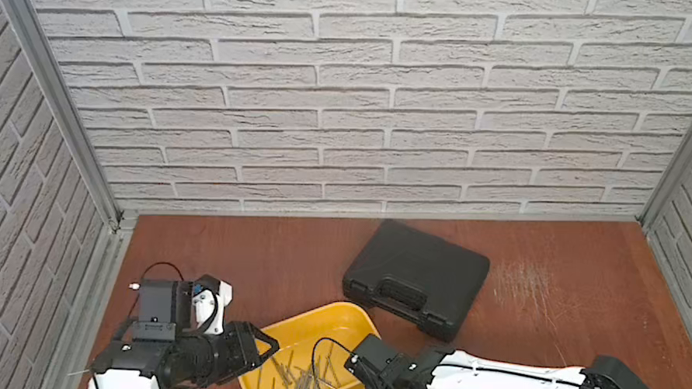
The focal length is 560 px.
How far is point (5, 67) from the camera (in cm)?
88.9
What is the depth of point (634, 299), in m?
1.104
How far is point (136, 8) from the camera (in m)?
0.917
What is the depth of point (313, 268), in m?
1.144
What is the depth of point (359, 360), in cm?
75.5
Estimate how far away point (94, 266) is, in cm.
119.4
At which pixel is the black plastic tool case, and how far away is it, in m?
(433, 281), 1.045 m
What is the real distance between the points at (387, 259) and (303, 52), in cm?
40.7
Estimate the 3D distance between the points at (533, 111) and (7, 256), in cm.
95.6
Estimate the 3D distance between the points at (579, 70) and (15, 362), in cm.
108.9
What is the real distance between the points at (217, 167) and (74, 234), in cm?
31.1
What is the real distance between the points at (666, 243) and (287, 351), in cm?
84.9
